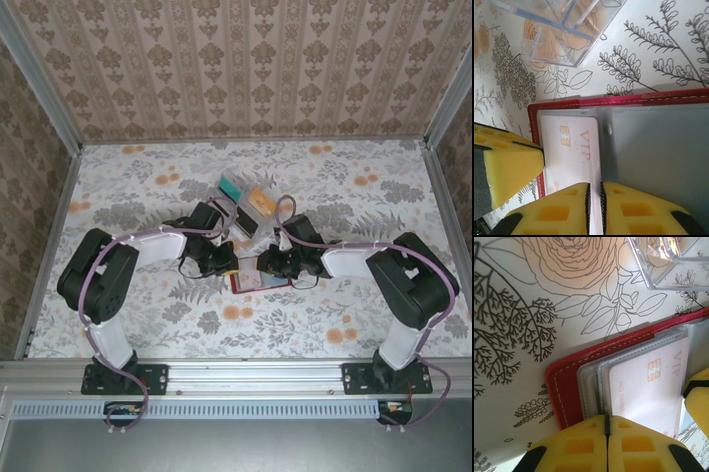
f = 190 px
Question: how far is the pale credit card @ (x=650, y=384) off the gripper centerline, left or right?
Answer: Right by 2.3 centimeters

Question: you need to point at the pale credit card @ (x=650, y=384) - up or down in your camera picture?
Answer: Up

Question: How far does the arm still need to advance before the fingertips are even with the pale credit card @ (x=650, y=384)?
Answer: About 1.4 centimeters

